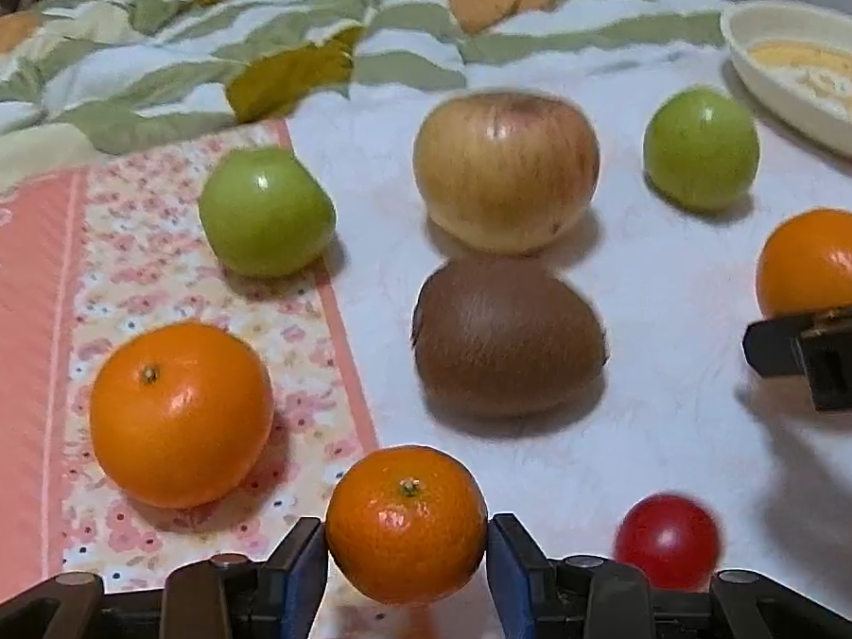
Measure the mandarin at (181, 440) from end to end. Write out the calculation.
True size ≈ 5.5 cm
Opposite edges: (181, 322), (181, 508)
Apparent size = 508 − 322 = 186 px
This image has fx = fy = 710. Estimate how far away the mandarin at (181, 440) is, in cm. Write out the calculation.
Depth = focal length × true size / apparent size = 710 × 5.5 / 186 = 21.0 cm
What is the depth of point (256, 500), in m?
0.22
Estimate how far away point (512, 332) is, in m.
0.21
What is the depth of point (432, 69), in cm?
69.4
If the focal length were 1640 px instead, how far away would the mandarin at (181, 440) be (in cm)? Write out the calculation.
Depth = focal length × true size / apparent size = 1640 × 5.5 / 186 = 48.5 cm
